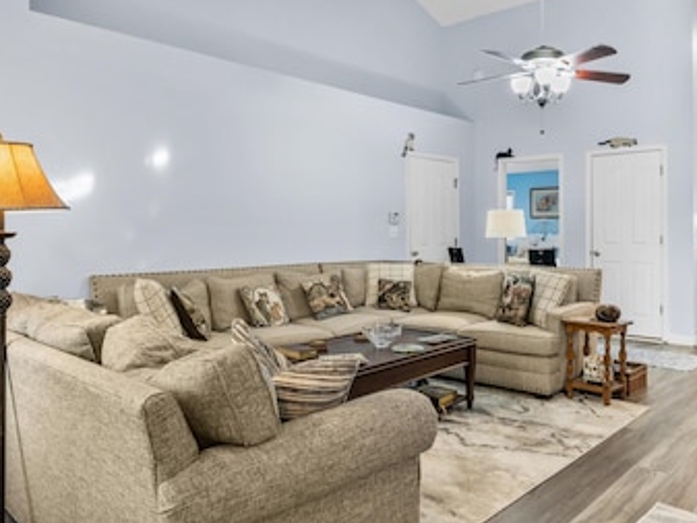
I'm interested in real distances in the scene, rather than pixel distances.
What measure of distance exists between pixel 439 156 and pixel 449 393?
404cm

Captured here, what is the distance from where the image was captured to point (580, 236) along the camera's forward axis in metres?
7.09

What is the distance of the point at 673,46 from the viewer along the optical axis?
6.14 metres

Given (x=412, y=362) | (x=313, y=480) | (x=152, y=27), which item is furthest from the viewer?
(x=152, y=27)

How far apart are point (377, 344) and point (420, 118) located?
13.7 feet

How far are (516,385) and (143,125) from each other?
3489mm

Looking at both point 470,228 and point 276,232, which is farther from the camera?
point 470,228

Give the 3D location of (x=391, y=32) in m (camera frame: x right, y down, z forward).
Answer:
(0.56, -2.88, 7.29)

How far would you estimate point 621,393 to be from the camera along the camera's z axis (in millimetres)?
4327

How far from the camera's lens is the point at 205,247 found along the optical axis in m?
5.17

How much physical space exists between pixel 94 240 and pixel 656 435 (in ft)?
13.3

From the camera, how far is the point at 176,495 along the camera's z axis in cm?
147

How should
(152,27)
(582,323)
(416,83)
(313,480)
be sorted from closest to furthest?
(313,480), (582,323), (152,27), (416,83)

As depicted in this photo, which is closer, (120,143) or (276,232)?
(120,143)

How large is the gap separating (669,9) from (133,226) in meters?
5.90

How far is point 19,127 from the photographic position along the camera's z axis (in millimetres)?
4070

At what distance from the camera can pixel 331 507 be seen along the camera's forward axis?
1.83 meters

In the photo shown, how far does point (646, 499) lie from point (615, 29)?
563cm

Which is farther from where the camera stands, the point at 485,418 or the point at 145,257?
the point at 145,257

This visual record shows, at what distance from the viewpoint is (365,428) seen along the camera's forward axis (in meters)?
1.86

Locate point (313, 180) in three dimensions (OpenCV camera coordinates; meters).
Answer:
(-0.33, -0.82, 6.01)

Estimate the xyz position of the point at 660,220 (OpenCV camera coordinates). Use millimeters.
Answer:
(3499, -465, 6368)

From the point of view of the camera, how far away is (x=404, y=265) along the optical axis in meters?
5.78
